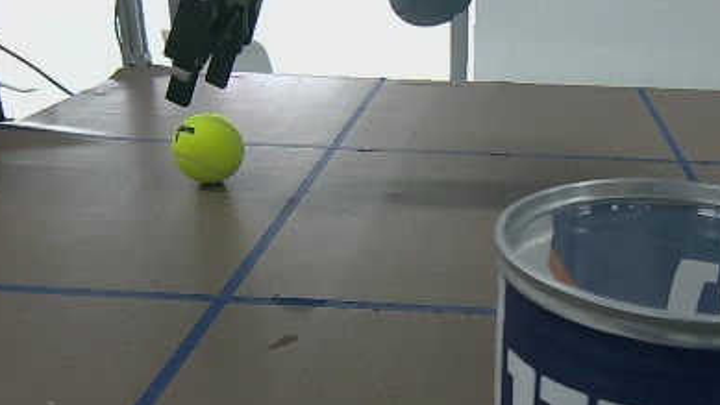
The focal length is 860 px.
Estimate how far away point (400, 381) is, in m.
0.53
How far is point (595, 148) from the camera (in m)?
1.02
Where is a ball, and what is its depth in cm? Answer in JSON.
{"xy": [206, 145], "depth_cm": 82.0}
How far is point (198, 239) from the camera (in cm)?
72.3
